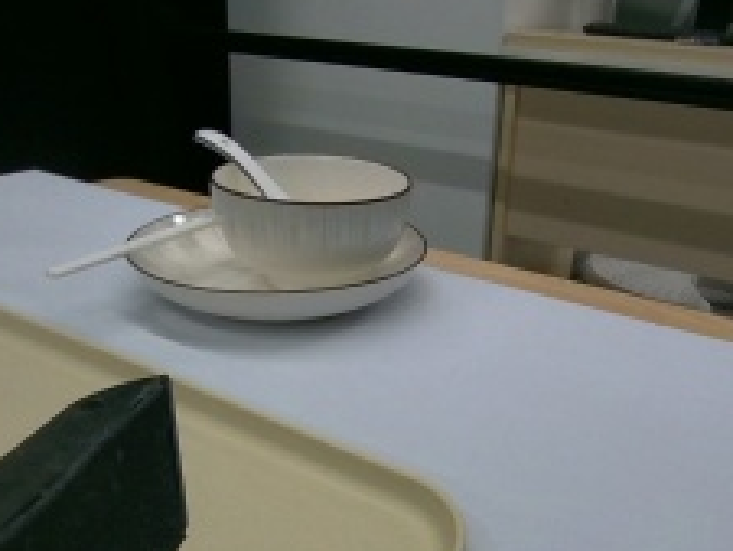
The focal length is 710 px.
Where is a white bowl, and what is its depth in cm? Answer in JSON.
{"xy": [320, 233], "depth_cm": 37.1}
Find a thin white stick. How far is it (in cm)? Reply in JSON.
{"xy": [197, 223], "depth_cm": 43.9}
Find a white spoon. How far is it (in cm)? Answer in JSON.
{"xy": [216, 141], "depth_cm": 42.8}
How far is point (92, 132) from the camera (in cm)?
115.8
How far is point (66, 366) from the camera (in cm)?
33.1
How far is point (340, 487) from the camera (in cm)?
26.4
